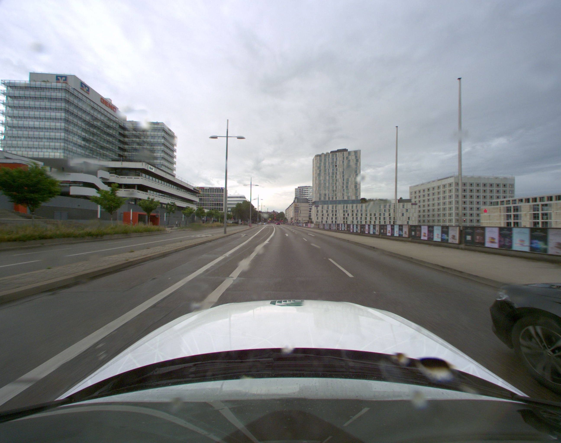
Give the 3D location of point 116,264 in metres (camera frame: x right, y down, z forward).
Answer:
(-5.97, 1.55, 7.46)

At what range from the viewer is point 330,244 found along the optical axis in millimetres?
14921

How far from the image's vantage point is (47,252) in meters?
12.8

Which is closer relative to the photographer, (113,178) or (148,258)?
(148,258)

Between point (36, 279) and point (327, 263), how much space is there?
844 cm

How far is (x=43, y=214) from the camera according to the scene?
35.3 metres

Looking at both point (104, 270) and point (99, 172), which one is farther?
point (99, 172)

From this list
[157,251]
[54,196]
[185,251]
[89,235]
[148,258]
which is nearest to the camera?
[148,258]

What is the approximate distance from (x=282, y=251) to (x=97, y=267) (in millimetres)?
7572

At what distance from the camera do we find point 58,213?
37.8 metres

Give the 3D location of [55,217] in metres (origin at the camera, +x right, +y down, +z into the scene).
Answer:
(-40.59, -0.48, 37.25)

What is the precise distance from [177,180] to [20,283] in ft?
269

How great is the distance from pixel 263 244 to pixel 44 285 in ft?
36.8

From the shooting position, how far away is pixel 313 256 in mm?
9930

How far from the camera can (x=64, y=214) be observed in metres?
38.8

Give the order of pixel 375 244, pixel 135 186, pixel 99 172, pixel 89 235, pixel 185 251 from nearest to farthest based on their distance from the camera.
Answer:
pixel 185 251
pixel 375 244
pixel 89 235
pixel 99 172
pixel 135 186

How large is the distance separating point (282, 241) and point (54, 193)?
63.8 ft

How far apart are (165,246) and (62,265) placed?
5096 mm

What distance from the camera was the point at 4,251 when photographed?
12.9m

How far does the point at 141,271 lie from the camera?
6.98 meters

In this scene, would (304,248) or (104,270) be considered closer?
(104,270)

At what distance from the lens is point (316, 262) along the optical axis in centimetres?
834

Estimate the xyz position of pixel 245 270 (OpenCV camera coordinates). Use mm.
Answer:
(-1274, 1645, 6967)
